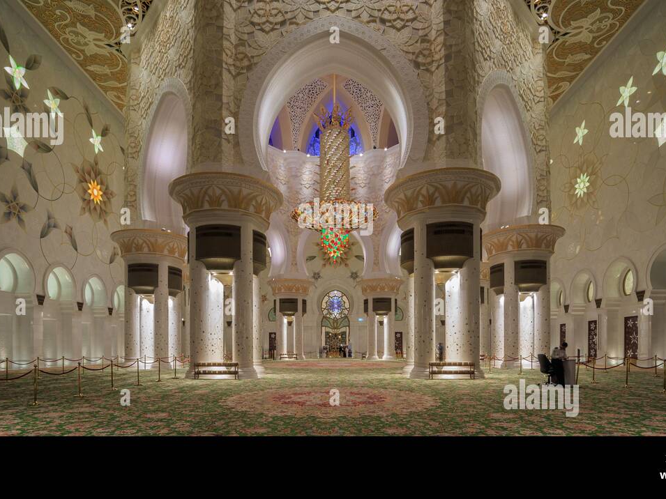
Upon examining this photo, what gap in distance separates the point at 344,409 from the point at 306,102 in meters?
17.4

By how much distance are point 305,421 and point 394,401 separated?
1.70m

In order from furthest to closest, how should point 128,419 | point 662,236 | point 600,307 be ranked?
1. point 600,307
2. point 662,236
3. point 128,419

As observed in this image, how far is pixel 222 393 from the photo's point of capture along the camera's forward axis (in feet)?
22.3

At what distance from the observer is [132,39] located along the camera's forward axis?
42.0 ft

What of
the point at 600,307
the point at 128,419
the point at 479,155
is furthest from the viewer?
the point at 600,307

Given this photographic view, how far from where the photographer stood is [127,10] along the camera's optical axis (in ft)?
40.0

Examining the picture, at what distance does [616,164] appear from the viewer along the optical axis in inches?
541

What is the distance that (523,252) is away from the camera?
37.8 feet

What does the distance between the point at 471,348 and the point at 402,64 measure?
5.35 meters

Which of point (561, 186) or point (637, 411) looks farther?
point (561, 186)

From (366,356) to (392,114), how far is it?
11.9 meters

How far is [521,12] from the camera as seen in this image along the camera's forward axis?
1199cm

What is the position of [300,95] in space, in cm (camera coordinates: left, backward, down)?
(133, -2074, -626)

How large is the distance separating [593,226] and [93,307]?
618 inches

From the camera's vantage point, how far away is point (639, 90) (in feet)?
42.5

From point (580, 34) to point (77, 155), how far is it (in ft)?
48.0

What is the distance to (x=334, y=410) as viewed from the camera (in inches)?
207

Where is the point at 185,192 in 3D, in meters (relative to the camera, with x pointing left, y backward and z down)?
(2.53, -8.79, -0.98)

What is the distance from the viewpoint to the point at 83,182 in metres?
15.7

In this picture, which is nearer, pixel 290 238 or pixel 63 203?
pixel 63 203

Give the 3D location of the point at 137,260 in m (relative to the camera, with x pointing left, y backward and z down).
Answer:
(4.50, -11.78, 0.27)

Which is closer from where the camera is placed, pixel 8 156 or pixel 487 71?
pixel 487 71
